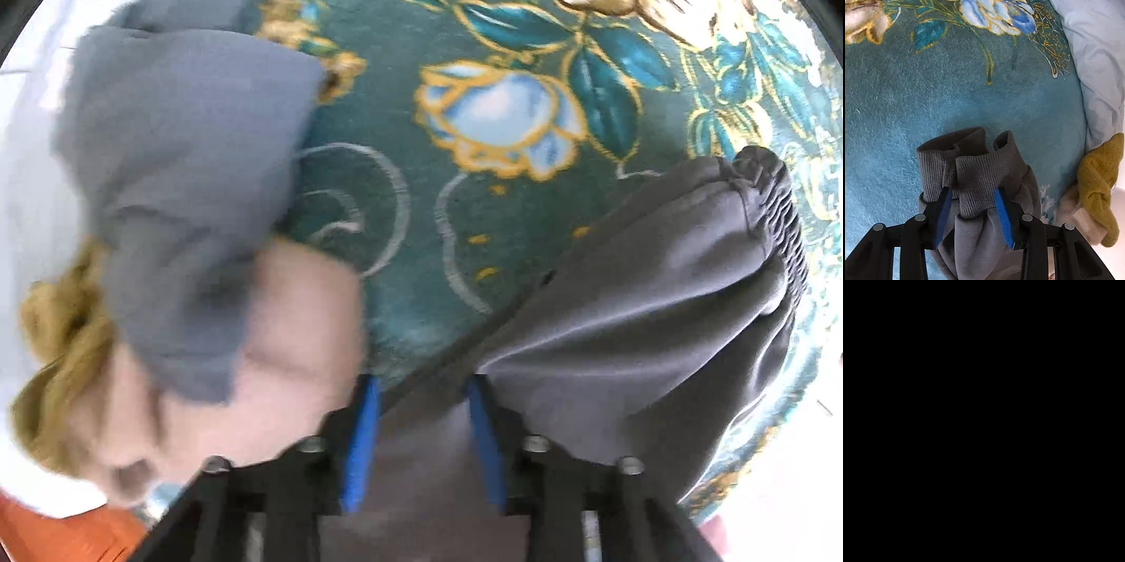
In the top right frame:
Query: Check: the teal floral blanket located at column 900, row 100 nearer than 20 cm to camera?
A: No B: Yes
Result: B
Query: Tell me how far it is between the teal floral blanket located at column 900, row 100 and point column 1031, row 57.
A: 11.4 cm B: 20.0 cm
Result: B
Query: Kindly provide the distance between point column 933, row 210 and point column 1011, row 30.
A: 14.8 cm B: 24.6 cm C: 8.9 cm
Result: B
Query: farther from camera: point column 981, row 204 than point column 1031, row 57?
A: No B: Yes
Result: A
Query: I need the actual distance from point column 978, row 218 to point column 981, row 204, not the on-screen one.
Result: 1.3 cm
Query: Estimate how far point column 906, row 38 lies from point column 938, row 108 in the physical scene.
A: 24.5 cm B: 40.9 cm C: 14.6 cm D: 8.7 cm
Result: D
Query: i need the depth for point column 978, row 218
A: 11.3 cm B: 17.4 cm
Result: A
